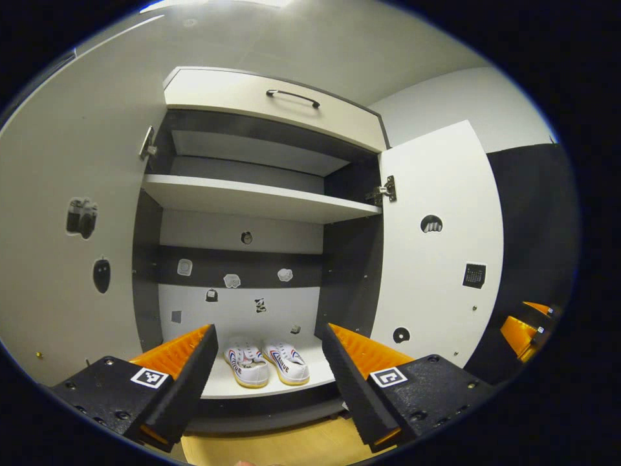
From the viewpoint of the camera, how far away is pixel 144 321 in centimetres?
27.0

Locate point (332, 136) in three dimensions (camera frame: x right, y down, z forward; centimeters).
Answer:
(5.6, -23.5, 40.5)

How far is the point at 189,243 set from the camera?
475 mm

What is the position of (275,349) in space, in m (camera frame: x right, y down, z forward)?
(-0.075, 0.338, 0.445)

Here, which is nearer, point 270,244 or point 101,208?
point 101,208

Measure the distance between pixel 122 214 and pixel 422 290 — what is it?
49.6cm

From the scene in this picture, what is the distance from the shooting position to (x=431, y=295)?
317mm

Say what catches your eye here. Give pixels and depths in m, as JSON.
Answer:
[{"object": "handle", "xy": [295, 97], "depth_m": 0.363}]

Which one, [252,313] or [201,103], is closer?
[201,103]

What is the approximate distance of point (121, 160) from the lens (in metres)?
0.150

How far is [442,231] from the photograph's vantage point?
32.0cm

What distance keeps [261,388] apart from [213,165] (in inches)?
25.91

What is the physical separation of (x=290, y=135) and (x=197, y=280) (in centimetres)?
47.0

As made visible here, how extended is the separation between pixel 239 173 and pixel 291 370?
598 mm

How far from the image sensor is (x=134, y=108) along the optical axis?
13.4 cm

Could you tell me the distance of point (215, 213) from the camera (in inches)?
20.23

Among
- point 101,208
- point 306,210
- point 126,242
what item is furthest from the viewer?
point 306,210

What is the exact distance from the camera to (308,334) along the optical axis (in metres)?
0.637
